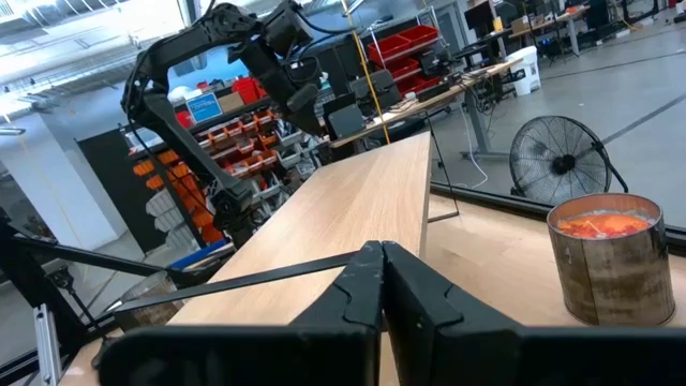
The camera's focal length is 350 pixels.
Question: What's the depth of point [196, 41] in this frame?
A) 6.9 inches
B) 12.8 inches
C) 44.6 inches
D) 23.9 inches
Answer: D

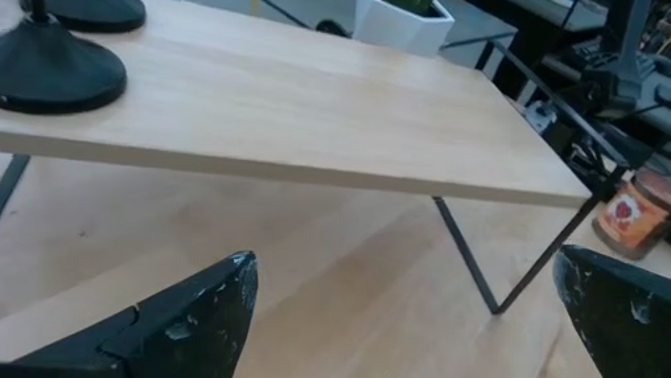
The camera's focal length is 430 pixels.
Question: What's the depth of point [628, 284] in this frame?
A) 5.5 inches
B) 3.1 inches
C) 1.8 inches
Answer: B

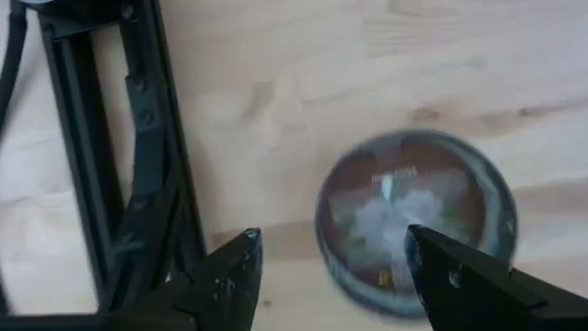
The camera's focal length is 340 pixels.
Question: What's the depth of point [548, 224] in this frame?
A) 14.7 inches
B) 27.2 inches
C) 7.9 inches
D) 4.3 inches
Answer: C

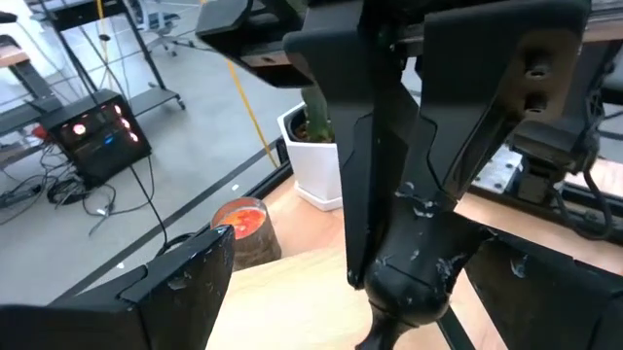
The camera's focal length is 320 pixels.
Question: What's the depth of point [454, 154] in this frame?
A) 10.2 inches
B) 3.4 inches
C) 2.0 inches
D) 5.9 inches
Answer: B

